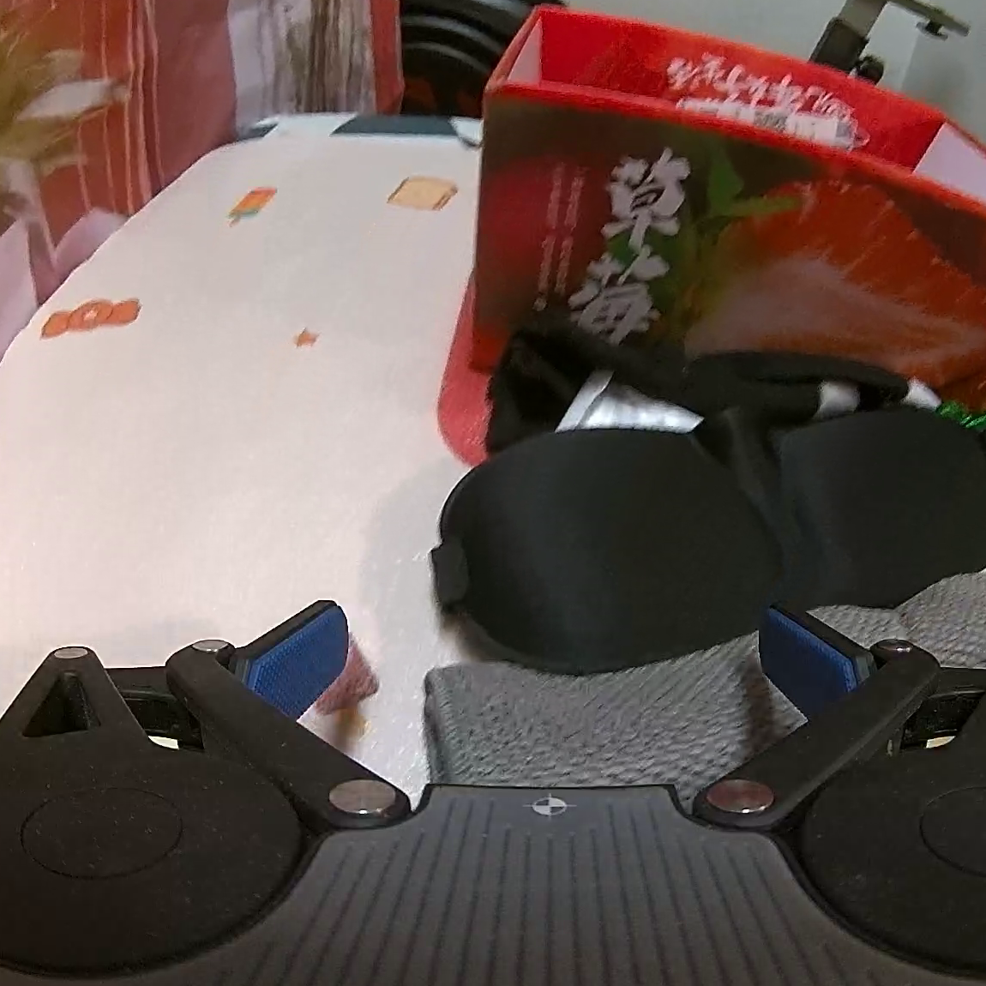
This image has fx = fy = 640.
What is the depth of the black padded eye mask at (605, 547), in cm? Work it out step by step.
Physical size: about 10.9 cm
Edge pixels: (434, 571), (766, 526)
Size in the image = sqrt((766 - 434)^2 + (571 - 526)^2) = 335 px
Distance = focal length * physical size / size in the image = 640 * 10.9 / 335 = 20.8 cm
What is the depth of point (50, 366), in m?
0.25
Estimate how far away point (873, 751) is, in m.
0.07
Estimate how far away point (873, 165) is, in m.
0.19
